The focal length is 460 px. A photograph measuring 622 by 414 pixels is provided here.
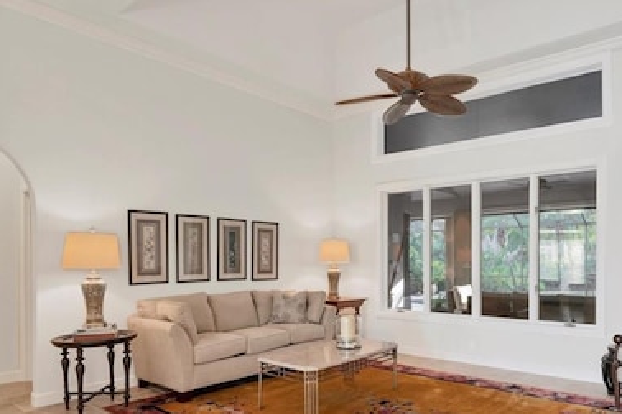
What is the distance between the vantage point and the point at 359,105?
22.3 feet

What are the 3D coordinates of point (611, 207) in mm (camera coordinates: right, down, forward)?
(3142, 9, 4433)

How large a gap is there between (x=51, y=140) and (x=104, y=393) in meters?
2.40

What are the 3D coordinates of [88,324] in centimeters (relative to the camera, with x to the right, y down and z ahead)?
(-200, 110, 434)

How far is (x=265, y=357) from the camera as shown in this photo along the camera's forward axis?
3920 mm

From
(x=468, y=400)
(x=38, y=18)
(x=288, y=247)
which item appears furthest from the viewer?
(x=288, y=247)

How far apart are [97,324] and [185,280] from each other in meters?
1.22

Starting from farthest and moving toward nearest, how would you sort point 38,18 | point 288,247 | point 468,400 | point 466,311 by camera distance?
point 288,247 > point 466,311 > point 38,18 > point 468,400

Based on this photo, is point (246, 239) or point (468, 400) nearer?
point (468, 400)

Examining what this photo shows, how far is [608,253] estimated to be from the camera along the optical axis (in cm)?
440

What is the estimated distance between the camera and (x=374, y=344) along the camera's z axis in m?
4.28

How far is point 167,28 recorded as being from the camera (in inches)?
206

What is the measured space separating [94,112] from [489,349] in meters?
5.03

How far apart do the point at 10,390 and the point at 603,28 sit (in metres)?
6.94

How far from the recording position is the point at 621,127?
14.6 feet

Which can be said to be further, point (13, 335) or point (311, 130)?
point (311, 130)

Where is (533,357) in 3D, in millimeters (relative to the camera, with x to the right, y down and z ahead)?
(2552, 1720, 4779)

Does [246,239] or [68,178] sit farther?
[246,239]

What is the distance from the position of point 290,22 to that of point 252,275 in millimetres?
3279

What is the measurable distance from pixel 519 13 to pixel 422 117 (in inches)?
69.4

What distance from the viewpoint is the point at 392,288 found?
21.1 feet

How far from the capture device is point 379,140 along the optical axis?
670 centimetres

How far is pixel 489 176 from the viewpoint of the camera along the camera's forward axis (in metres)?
5.41
